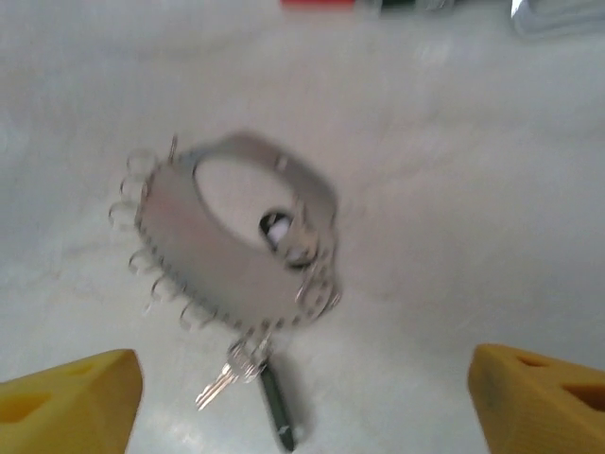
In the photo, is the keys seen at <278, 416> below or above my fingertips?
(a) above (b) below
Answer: b
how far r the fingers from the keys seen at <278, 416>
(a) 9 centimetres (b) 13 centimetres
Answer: b
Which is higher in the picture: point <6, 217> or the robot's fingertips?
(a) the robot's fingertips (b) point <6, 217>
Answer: b
